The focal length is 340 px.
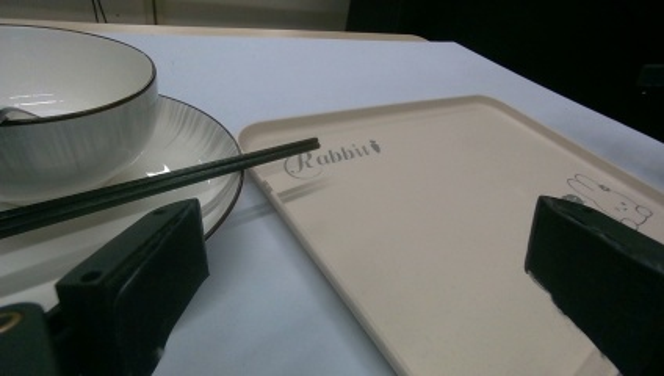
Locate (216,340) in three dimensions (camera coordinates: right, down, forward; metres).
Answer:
(-0.052, 0.069, 0.152)

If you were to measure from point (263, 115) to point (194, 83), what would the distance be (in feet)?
0.267

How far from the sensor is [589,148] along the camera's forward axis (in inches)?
17.10

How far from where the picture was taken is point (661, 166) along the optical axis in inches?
17.28

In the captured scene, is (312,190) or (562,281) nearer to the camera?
(562,281)

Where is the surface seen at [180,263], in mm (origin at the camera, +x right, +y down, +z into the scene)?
(-35, 17, 77)

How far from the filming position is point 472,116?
41.9cm

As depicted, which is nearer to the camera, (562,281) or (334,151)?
(562,281)

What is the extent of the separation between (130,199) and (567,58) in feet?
3.107

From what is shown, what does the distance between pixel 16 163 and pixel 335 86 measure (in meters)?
0.321

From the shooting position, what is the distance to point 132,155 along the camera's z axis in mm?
175

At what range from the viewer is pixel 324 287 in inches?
7.39

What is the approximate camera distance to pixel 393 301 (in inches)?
7.37

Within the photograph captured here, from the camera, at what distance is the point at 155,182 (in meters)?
0.167

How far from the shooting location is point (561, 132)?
17.87 inches

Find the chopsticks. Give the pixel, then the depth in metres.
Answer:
(179, 176), 0.174 metres

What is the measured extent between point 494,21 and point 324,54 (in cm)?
67.3

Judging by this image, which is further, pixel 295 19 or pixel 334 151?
pixel 295 19
